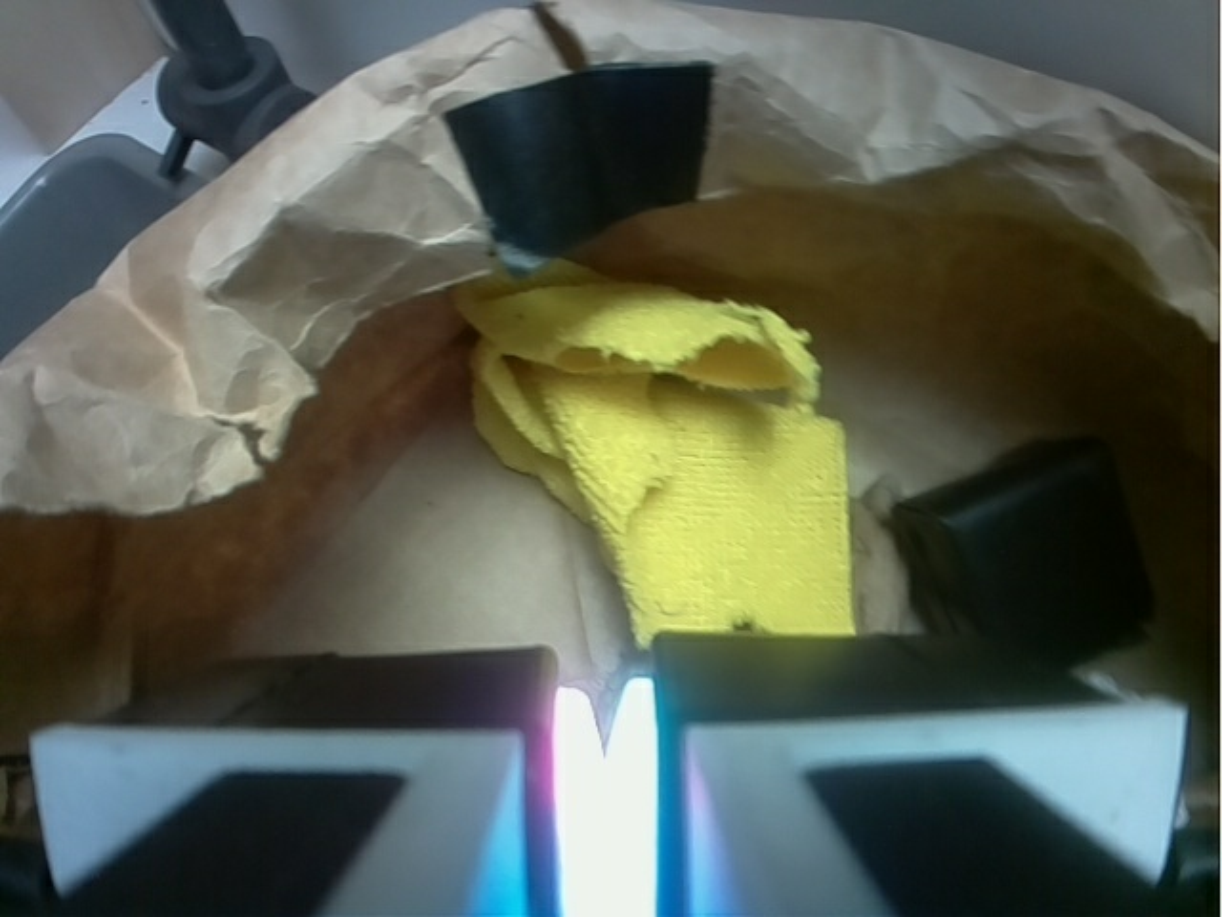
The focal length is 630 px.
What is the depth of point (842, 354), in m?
0.147
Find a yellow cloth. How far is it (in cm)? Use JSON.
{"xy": [732, 505], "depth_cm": 13.4}
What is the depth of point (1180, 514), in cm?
11.7
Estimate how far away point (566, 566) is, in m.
0.154
